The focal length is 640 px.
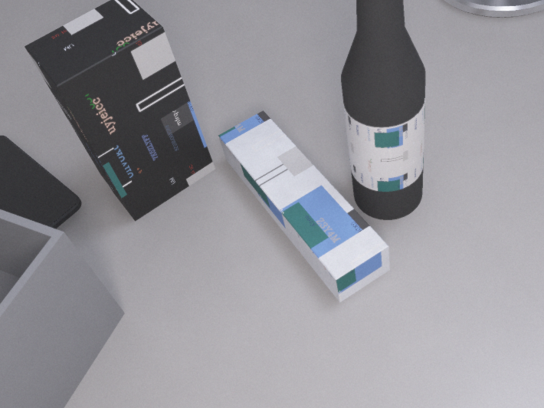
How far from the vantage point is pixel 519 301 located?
1.586 feet

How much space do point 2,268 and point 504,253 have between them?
428 mm

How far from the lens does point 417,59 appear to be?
437 mm

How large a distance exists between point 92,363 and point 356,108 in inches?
11.30

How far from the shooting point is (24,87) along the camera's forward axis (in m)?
0.740

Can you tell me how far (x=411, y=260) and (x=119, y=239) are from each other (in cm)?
25.9

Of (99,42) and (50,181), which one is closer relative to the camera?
(99,42)

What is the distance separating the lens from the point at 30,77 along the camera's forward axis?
0.751 meters

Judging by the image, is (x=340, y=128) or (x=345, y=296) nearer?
(x=345, y=296)

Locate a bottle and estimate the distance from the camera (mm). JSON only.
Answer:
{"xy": [384, 99], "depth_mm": 437}

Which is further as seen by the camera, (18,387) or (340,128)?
(340,128)

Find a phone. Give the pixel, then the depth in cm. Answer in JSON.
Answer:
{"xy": [21, 185], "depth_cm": 63.5}

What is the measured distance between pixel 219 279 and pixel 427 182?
0.659 feet

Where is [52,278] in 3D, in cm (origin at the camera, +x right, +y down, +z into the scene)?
(-15.0, 5.1, 44.4)

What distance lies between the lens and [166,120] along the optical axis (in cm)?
54.1

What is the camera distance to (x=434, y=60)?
25.77 inches

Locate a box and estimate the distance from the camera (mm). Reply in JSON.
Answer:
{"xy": [306, 206], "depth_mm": 524}

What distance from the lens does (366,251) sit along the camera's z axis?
0.489 meters

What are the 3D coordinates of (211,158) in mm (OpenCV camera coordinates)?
(-57, -43, 602)

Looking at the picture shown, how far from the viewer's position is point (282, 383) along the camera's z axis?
1.565 ft
